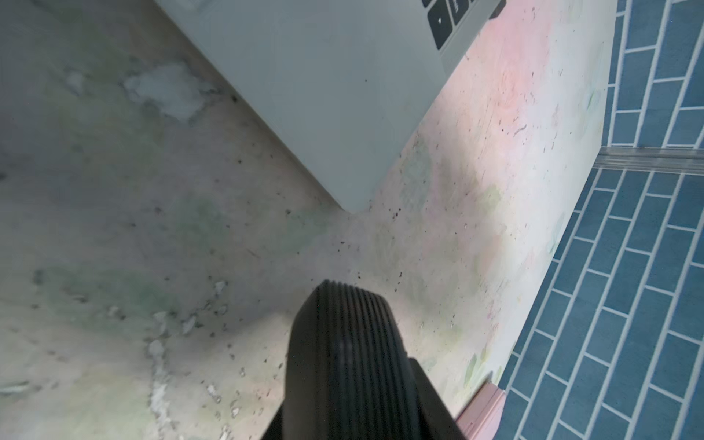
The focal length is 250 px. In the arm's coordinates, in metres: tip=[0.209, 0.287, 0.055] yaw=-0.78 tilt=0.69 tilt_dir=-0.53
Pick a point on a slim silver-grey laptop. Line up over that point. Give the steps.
Slim silver-grey laptop: pixel (341, 69)
Going straight down, the gripper lands at: (304, 311)
Error right in the picture ≈ 0.018 m
Error up in the picture ≈ 0.104 m
Picture right, in the arm's axes = (cos(yaw), sin(yaw)) = (cos(-0.78), sin(-0.78)) = (0.711, -0.703)
Picture up, in the arm's axes = (-sin(yaw), cos(yaw)) = (0.703, 0.711)
Move = error right × picture right + error up × picture up = 0.018 × (0.711, -0.703) + 0.104 × (0.703, 0.711) = (0.086, 0.061) m
New position = tip + move = (0.209, 0.287) + (0.086, 0.061) = (0.295, 0.348) m
Length of the move = √(0.086² + 0.061²) = 0.105 m
Lined up before moving (within 0.02 m)? 0.105 ≥ 0.02, so no
